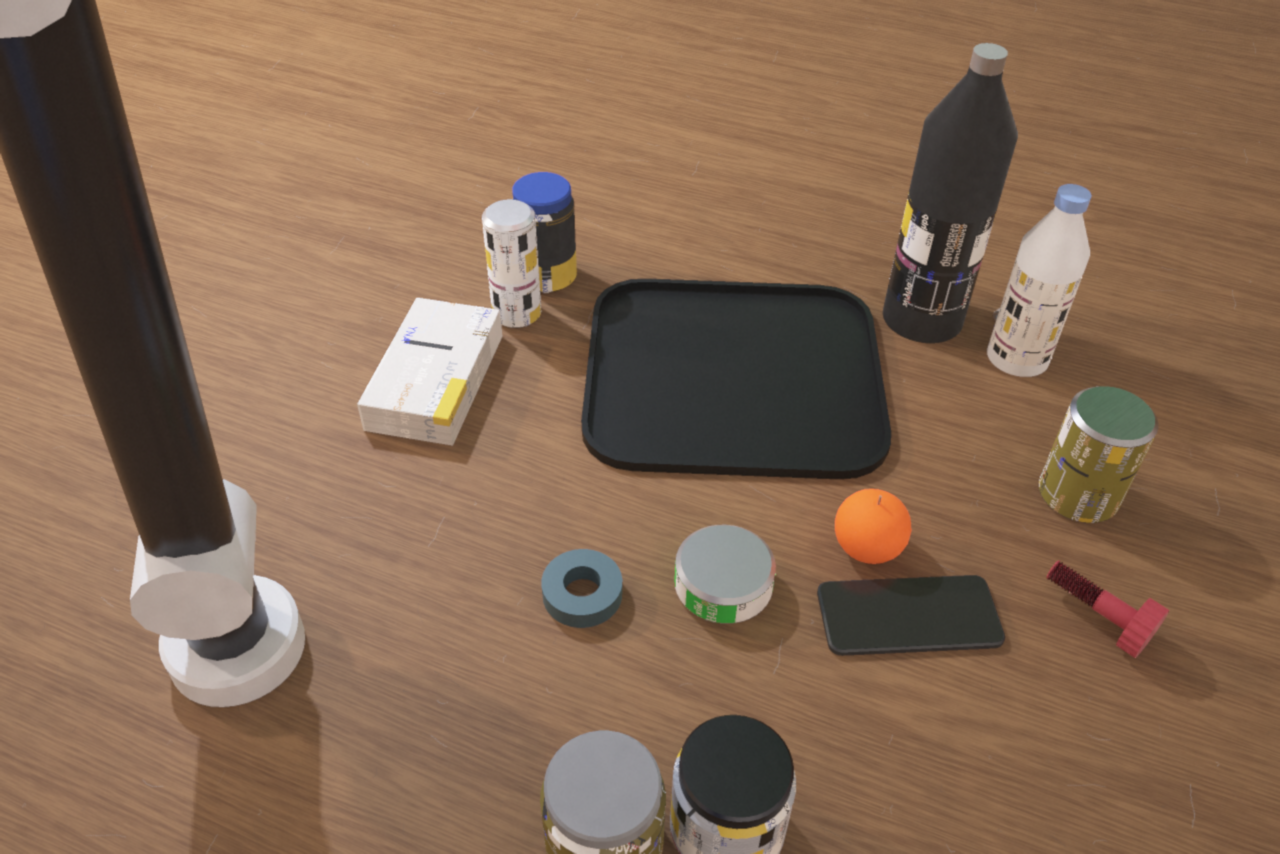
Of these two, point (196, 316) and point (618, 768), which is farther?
point (196, 316)

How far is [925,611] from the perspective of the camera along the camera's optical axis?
935mm

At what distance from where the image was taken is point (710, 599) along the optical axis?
2.989 ft

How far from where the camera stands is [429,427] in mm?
1060

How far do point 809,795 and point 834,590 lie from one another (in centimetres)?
18.6

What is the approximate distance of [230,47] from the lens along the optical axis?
1.623m

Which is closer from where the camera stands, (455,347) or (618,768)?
(618,768)

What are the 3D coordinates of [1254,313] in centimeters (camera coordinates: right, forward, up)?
(68.2, 122.7, 12.6)

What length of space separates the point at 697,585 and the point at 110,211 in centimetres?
52.9

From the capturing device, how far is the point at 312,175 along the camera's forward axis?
139.3 cm

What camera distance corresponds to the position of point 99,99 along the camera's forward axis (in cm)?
54.5

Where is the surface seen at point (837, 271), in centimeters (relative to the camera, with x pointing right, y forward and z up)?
(22.7, 127.0, 17.9)

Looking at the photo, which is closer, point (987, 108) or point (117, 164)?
point (117, 164)

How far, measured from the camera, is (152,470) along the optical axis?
707 millimetres

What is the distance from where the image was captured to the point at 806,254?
50.86 inches

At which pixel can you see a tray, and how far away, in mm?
[735, 380], 1137 mm

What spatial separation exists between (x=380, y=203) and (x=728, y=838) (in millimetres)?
910

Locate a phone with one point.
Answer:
(909, 615)

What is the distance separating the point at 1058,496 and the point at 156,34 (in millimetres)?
1431
